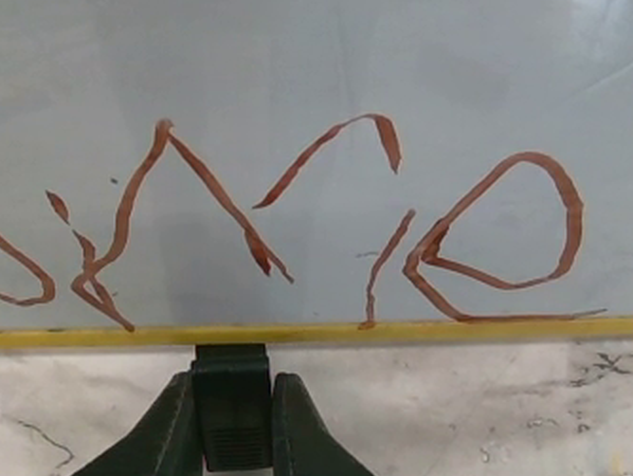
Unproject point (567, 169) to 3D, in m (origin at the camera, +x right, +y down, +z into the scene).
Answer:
(0.031, -0.008, 0.096)

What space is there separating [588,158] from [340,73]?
0.035m

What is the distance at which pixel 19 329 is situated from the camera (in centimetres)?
12.7

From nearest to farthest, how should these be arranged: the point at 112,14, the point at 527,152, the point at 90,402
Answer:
the point at 112,14
the point at 527,152
the point at 90,402

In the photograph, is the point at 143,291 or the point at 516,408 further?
the point at 516,408

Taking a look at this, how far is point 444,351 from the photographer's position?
15.7cm

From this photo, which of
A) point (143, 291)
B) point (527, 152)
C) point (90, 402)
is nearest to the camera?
point (527, 152)

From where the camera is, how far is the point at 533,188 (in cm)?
9.8

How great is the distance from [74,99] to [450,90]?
40 millimetres

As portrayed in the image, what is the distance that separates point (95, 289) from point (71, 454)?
0.181ft

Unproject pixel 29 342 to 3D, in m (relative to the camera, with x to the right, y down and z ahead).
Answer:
(-0.053, 0.019, 0.133)

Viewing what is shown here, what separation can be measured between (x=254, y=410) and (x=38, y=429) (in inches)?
2.16

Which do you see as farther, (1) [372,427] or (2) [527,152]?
(1) [372,427]

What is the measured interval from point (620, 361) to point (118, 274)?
107 millimetres

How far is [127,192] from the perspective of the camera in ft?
0.308

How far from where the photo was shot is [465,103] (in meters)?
0.084

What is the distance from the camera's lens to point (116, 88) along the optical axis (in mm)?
78

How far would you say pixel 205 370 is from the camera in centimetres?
12.3

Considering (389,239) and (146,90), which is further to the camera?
(389,239)

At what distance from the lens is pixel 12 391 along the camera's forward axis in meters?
0.153

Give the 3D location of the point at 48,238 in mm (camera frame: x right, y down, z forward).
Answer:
(-38, 0, 102)

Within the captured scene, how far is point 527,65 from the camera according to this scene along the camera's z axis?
0.079m

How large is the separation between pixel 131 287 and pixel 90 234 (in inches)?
0.64
